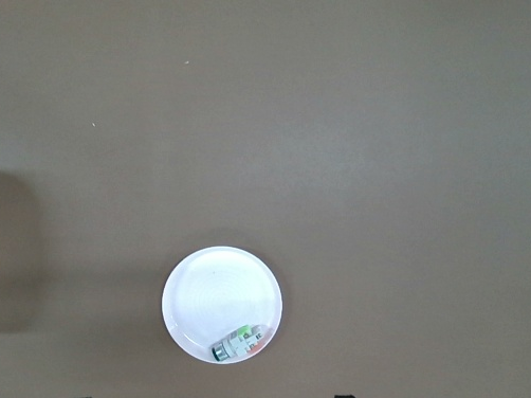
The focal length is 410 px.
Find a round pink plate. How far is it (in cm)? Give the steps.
Location: (207, 281)
Edges: (161, 305), (282, 305)
Size in the image = 282 - 161 = 121 px
Real size ≈ 18.9 cm
Depth = focal length · real size / size in the image = 410 · 18.9 / 121 = 64.0 cm
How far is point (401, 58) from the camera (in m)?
0.60
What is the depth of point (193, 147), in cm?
61.9
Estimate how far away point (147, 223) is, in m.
0.64
